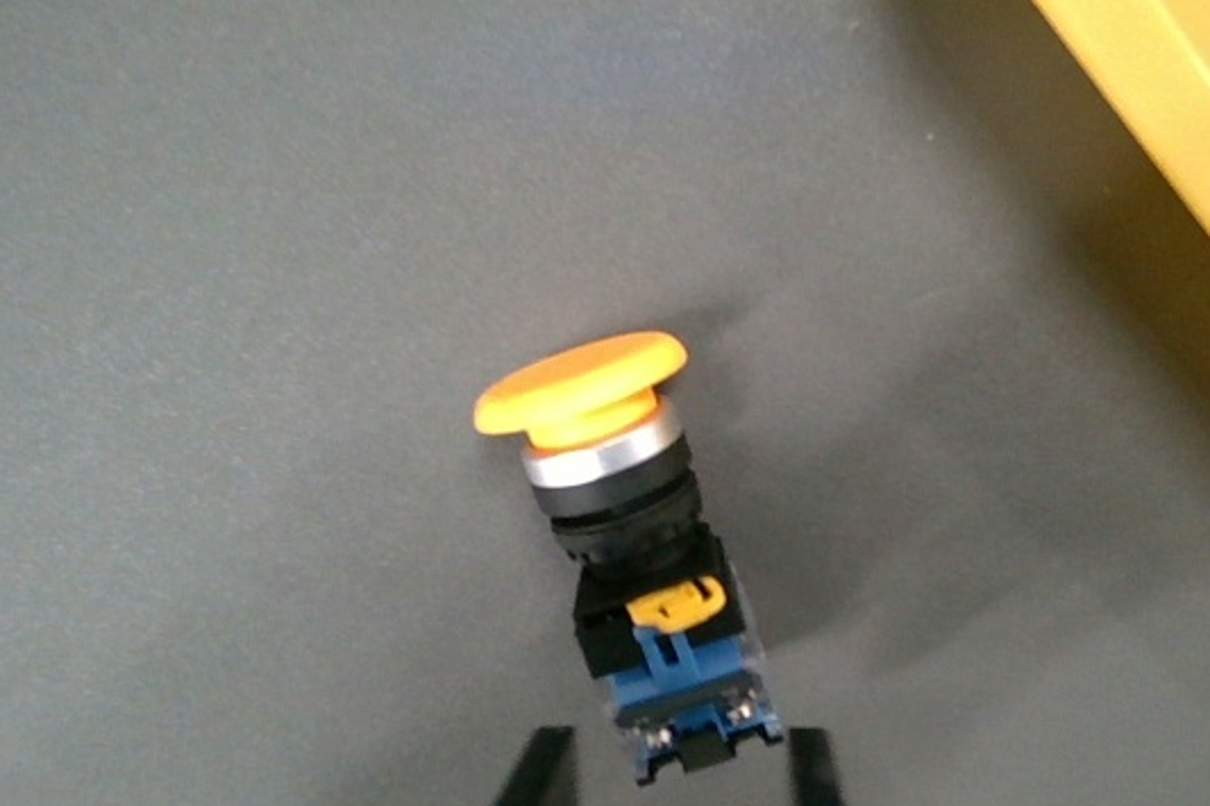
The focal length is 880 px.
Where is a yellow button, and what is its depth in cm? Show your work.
Location: (584, 396)
Endpoints: (490, 433), (686, 354)
Apparent size = √((686 - 490)² + (433 - 354)²) = 211 px
Physical size ≈ 3.6 cm
Depth = focal length × physical size / apparent size = 880 × 3.6 / 211 = 15.0 cm
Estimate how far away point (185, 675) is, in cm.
18.3
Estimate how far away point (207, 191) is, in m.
0.157
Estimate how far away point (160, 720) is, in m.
0.186
